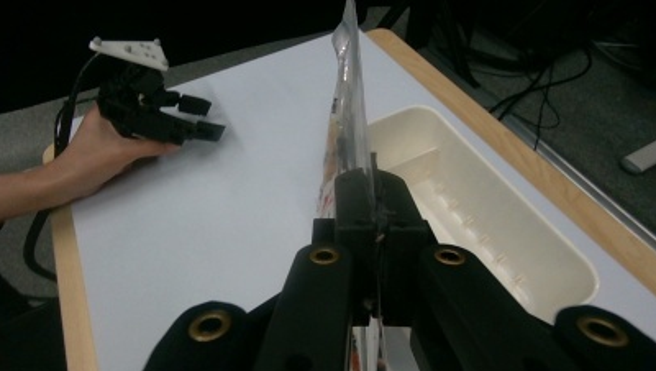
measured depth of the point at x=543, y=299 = 13.0 inches
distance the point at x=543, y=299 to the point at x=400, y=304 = 12.5 inches
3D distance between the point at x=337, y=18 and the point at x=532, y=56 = 33.7 inches
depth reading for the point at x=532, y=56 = 59.7 inches
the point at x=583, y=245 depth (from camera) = 15.2 inches
